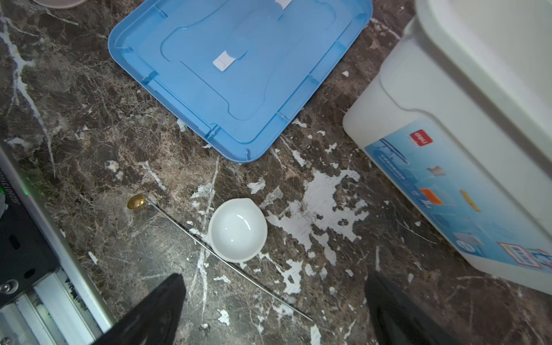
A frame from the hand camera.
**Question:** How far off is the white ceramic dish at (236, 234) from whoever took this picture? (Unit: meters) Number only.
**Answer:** 0.223

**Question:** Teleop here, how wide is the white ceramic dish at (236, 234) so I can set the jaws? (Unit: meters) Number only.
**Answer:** 0.064

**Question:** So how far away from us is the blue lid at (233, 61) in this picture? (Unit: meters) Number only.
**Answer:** 0.271

